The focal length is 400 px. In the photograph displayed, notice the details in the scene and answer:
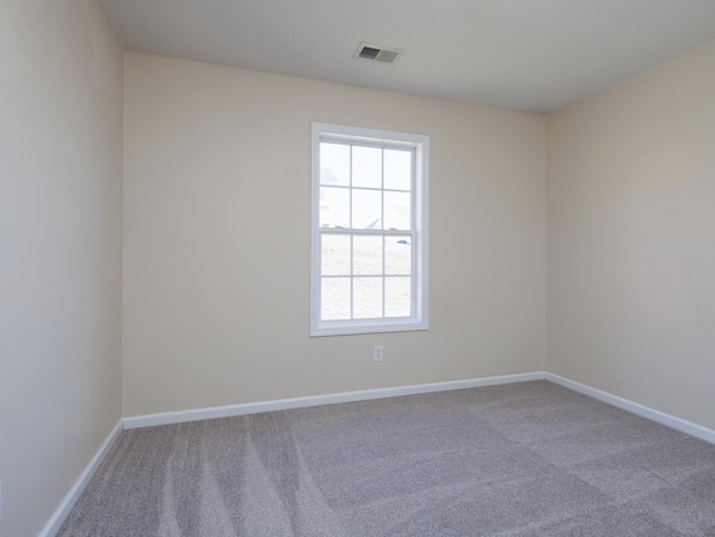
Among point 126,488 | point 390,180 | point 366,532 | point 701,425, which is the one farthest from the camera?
point 390,180

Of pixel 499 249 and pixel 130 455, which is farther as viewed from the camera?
pixel 499 249

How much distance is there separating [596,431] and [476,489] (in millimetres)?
1200

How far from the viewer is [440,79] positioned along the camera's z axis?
3087mm

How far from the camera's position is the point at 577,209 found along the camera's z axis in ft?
11.4

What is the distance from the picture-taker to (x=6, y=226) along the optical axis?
4.57 ft

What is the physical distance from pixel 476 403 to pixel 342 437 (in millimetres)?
1228

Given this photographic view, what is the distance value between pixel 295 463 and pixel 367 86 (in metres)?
2.79

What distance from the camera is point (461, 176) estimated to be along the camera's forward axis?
3.58m

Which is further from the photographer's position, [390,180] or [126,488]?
[390,180]

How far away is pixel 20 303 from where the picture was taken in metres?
1.48

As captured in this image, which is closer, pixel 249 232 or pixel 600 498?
pixel 600 498

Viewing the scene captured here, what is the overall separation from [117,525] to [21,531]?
1.19ft

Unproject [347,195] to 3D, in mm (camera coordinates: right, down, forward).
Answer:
(-78, -612, 3345)

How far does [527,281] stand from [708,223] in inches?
60.1

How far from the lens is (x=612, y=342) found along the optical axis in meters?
3.15

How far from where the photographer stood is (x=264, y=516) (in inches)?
71.5

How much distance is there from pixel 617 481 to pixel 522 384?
1.67 metres

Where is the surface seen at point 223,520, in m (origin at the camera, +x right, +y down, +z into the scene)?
(-0.59, 1.12, 1.79)

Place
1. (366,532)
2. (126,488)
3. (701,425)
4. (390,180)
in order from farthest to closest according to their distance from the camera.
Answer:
(390,180), (701,425), (126,488), (366,532)

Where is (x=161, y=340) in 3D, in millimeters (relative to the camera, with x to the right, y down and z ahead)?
(-1378, 505, 2873)

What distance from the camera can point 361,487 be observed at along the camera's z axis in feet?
6.71

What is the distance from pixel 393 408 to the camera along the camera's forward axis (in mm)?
3123
